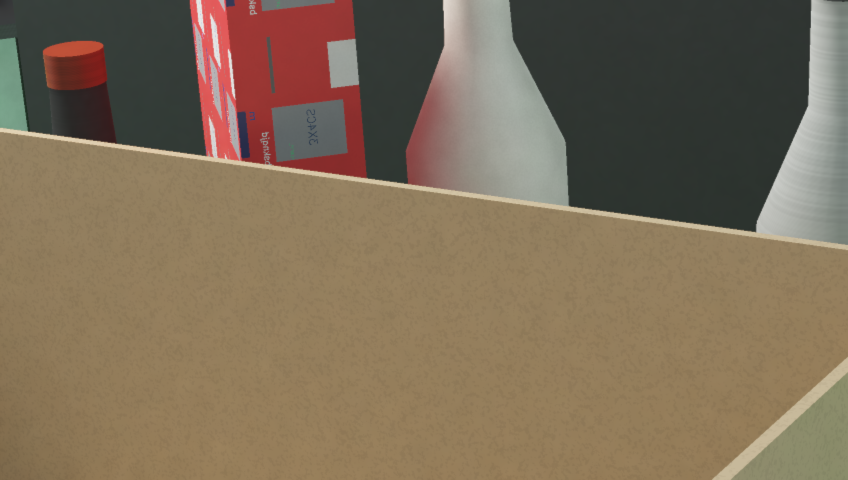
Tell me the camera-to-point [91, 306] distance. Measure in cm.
approx. 102.4 centimetres

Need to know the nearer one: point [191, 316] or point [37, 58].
point [191, 316]

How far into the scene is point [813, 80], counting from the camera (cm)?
approx. 90.0 centimetres

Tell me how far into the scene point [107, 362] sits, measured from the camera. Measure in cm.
approx. 103.0 centimetres

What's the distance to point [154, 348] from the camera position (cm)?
approx. 101.0 centimetres

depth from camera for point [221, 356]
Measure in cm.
approx. 98.9 centimetres

